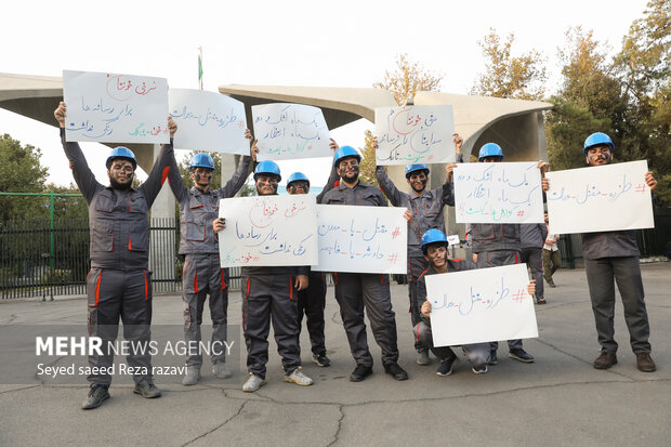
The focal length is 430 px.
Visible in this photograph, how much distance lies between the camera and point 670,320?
6.10m

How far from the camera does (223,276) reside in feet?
14.6

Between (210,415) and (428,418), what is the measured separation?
1.61 metres

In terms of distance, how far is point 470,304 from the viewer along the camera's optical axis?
152 inches

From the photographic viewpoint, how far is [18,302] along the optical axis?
12.3 metres

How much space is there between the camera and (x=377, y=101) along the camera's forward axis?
51.1ft

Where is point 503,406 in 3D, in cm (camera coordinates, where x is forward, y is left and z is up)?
(319, -124, -135)

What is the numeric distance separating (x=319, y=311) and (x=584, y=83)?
24.1 meters

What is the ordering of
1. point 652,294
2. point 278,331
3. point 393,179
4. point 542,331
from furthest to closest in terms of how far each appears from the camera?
point 393,179 → point 652,294 → point 542,331 → point 278,331

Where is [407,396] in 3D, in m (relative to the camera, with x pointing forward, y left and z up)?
(3.49, -0.58, -1.40)

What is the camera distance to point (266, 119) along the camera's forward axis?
5246 mm

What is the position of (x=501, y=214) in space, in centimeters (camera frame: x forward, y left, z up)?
(429, -165, 9)

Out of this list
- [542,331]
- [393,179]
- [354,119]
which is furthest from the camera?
[354,119]

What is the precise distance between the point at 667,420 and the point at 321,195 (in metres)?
3.39

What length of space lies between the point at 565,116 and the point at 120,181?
22.0m

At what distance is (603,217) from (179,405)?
4135 millimetres

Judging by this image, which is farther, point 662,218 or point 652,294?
point 662,218

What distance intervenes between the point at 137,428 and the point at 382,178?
3.09 meters

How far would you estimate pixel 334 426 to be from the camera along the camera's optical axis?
116 inches

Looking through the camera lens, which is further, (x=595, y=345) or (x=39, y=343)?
(x=39, y=343)

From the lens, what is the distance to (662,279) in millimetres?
11367

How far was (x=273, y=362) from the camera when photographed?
4875 mm
